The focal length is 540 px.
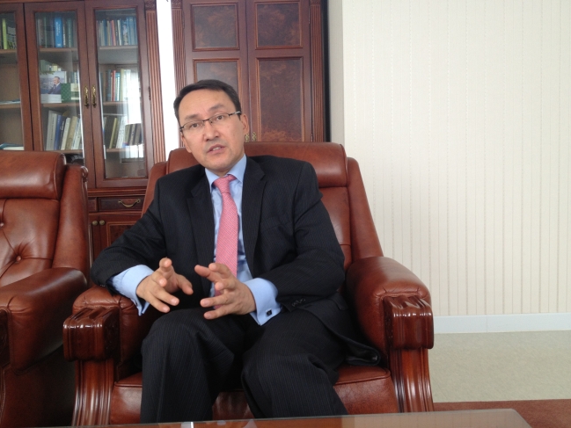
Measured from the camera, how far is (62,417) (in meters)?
1.64

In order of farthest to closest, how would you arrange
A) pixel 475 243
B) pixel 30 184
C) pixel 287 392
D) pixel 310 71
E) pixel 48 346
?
pixel 310 71, pixel 475 243, pixel 30 184, pixel 48 346, pixel 287 392

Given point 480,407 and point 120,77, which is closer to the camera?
point 480,407

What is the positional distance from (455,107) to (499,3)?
55 centimetres

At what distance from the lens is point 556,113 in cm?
271

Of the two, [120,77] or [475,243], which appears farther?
[120,77]

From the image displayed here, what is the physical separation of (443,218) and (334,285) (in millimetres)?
1475

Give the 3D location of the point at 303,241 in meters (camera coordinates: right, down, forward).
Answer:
(0.05, 0.08, 1.51)

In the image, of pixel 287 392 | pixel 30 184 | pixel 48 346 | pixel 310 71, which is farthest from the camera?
pixel 310 71

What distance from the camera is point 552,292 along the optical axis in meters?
2.78

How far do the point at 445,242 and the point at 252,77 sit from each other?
61.5 inches

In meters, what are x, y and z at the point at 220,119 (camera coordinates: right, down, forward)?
(-0.19, -0.28, 1.61)

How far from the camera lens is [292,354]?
45.8 inches

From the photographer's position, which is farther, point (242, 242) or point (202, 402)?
point (242, 242)

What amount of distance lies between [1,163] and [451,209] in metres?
2.02

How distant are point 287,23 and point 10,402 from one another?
2684mm

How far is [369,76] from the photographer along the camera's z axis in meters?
2.70

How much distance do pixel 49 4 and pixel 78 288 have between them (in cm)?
246

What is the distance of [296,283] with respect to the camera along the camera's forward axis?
137 cm

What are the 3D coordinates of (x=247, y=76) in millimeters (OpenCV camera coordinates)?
(-237, -861, 3388)

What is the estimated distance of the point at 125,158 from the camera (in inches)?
140

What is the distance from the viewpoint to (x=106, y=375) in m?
1.27

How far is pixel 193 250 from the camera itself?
1520mm
